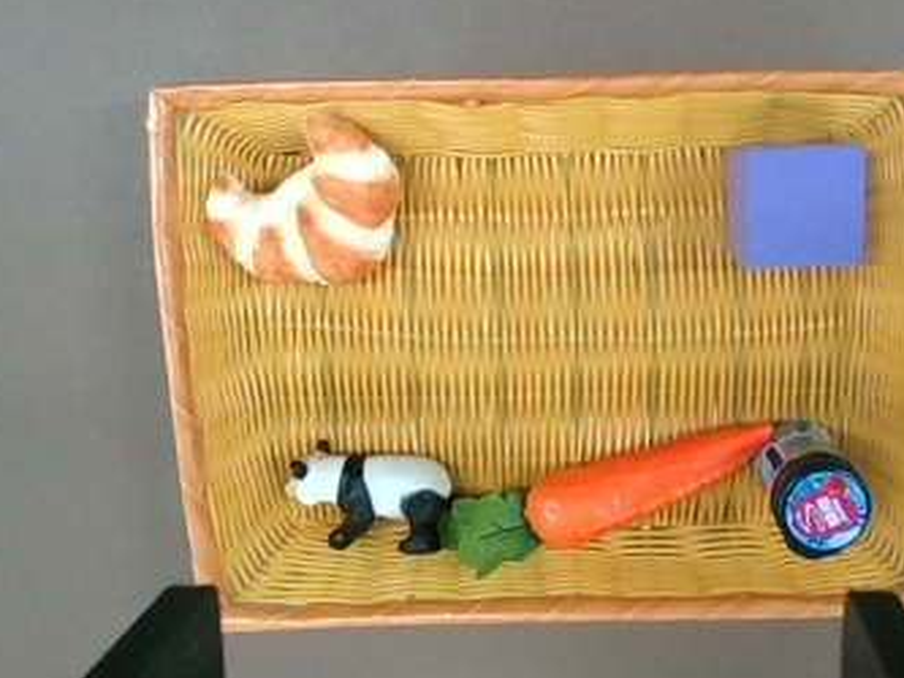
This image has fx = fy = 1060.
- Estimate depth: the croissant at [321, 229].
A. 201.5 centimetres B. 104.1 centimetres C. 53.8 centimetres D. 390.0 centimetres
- C
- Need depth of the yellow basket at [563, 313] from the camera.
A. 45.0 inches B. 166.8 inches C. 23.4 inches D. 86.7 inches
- C
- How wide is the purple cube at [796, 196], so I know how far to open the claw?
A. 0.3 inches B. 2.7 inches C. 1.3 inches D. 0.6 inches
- B
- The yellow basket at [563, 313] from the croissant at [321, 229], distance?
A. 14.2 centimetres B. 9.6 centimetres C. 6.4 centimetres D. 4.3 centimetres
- A
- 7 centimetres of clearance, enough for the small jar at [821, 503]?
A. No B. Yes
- B
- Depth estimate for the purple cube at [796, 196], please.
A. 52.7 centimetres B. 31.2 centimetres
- A
